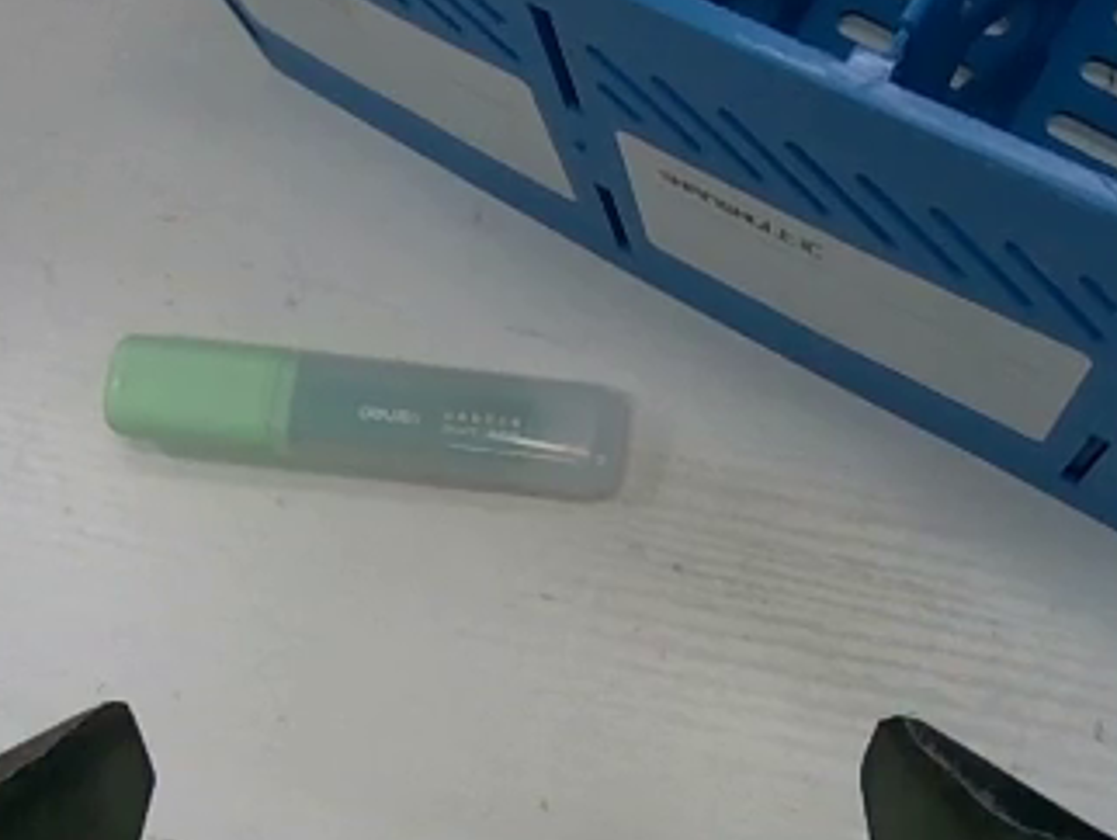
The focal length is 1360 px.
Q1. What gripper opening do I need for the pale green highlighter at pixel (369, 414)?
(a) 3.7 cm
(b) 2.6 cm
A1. (b) 2.6 cm

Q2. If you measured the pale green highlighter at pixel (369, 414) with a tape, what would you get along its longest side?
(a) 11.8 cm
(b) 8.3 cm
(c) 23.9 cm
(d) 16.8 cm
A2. (a) 11.8 cm

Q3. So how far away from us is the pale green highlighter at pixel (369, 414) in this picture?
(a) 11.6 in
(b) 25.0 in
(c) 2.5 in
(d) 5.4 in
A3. (a) 11.6 in

